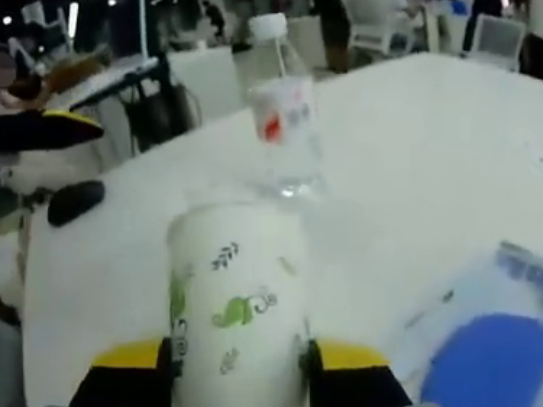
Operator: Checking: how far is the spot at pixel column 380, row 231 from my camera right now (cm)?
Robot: approx. 25.1cm
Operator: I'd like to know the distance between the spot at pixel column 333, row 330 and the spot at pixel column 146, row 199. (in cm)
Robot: approx. 28.2cm
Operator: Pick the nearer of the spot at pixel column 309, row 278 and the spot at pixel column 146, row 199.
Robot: the spot at pixel column 309, row 278
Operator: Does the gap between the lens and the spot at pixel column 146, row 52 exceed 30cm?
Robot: yes
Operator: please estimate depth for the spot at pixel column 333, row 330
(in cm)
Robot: approx. 18.4cm
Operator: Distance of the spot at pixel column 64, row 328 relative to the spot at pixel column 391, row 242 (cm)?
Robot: approx. 28.8cm
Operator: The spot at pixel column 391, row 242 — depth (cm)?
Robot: approx. 23.8cm
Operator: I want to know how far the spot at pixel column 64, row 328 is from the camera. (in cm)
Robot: approx. 20.6cm
